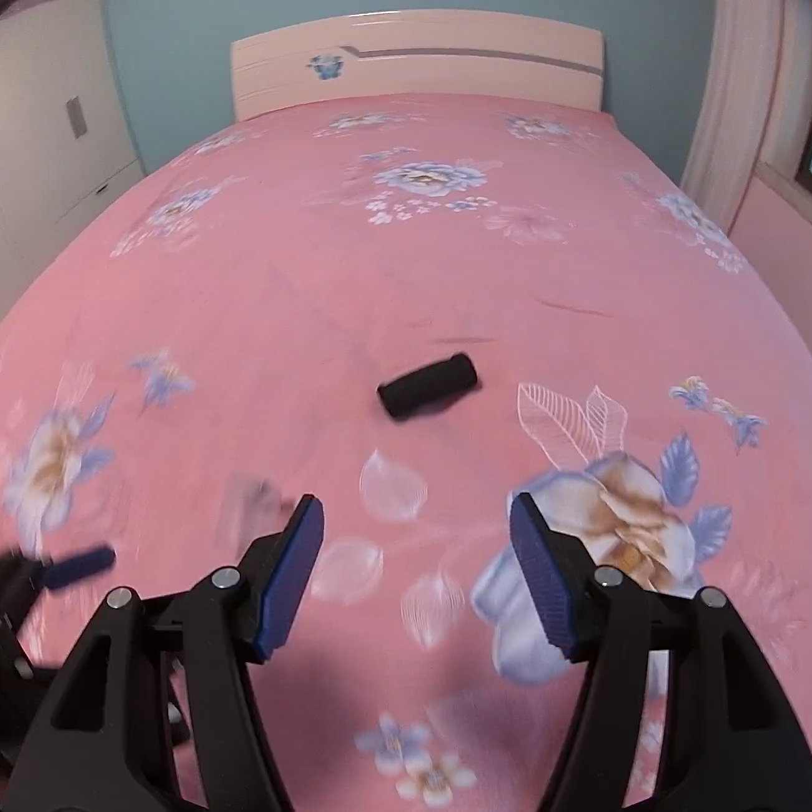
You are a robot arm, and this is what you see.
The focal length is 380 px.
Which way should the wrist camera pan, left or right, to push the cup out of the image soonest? right
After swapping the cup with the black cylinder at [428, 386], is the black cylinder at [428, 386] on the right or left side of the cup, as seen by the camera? left
